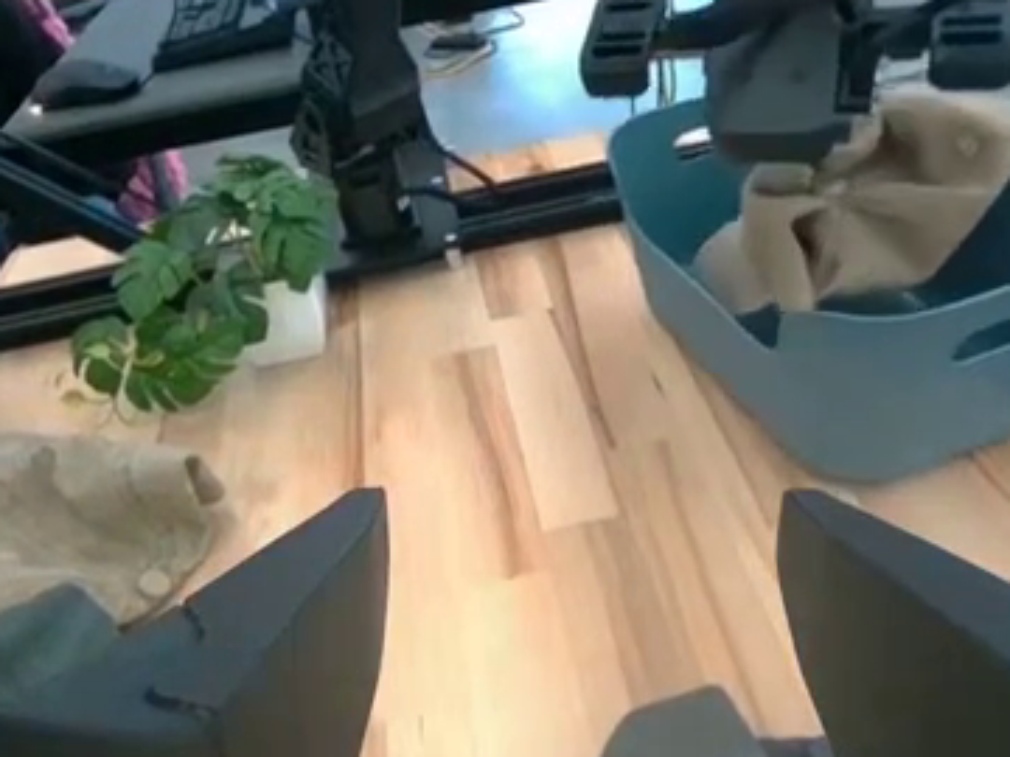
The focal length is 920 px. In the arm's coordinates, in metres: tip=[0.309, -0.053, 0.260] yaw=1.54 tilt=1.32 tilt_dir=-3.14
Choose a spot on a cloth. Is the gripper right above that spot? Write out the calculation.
Cloth: pixel (854, 225)
Spot straight below the gripper: below the image
Offset right in the image ≈ 0.143 m
Offset up in the image ≈ 0.332 m
Image right, in the arm's axes = (cos(yaw), sin(yaw)) = (cos(1.54), sin(1.54)) = (0.031, 1.000)
Image up, in the arm's axes = (-sin(yaw), cos(yaw)) = (-1.000, 0.031)
Move = offset right × image right + offset up × image up = 0.143 × (0.031, 1.000) + 0.332 × (-1.000, 0.031) = (-0.328, 0.153) m
Target = tip + move = (0.309, -0.053) + (-0.328, 0.153) = (-0.019, 0.100) m
Distance to move = √((-0.328)² + 0.153²) = 0.362 m
Lined up (within 0.02 m)? 0.362 ≥ 0.02, so no
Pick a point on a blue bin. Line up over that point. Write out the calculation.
Blue bin: pixel (890, 379)
Spot straight below the gripper: below the image
Offset right in the image ≈ 0.135 m
Offset up in the image ≈ 0.248 m
Image right, in the arm's axes = (cos(yaw), sin(yaw)) = (cos(1.54), sin(1.54)) = (0.031, 1.000)
Image up, in the arm's axes = (-sin(yaw), cos(yaw)) = (-1.000, 0.031)
Move = offset right × image right + offset up × image up = 0.135 × (0.031, 1.000) + 0.248 × (-1.000, 0.031) = (-0.244, 0.143) m
Target = tip + move = (0.309, -0.053) + (-0.244, 0.143) = (0.065, 0.090) m
Distance to move = √((-0.244)² + 0.143²) = 0.283 m
Lined up before moving (within 0.02 m)? 0.283 ≥ 0.02, so no
